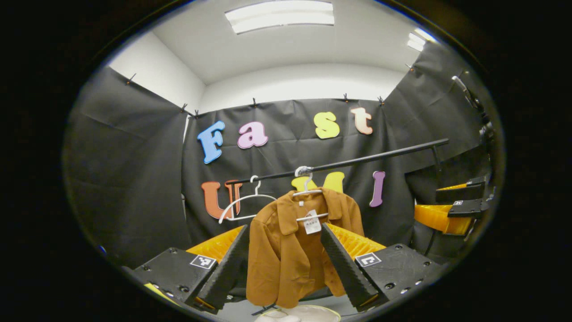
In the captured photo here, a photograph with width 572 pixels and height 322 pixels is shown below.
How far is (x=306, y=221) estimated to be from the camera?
405 mm

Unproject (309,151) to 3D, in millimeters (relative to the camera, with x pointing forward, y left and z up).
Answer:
(888, -146, 95)

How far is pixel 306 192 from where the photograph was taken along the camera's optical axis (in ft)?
1.380

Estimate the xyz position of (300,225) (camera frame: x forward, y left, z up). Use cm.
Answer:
(40.0, -4.6, -20.9)

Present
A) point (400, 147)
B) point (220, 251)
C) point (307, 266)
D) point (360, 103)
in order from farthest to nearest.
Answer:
1. point (360, 103)
2. point (400, 147)
3. point (307, 266)
4. point (220, 251)

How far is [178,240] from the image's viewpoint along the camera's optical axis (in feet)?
2.005

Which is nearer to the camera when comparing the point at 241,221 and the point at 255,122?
the point at 241,221

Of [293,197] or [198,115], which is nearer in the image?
[293,197]

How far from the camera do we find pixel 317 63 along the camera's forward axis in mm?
1386

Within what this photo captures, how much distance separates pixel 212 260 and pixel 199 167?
38.73 inches

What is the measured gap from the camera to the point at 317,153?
0.882 m

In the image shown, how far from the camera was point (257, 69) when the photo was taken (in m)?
1.532

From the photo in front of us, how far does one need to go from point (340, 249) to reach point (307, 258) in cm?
36.2

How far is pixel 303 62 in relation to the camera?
4.771 ft

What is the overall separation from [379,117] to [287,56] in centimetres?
148.6

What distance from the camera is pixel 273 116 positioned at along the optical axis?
96.9 cm

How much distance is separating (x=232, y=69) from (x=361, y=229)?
2.228 m
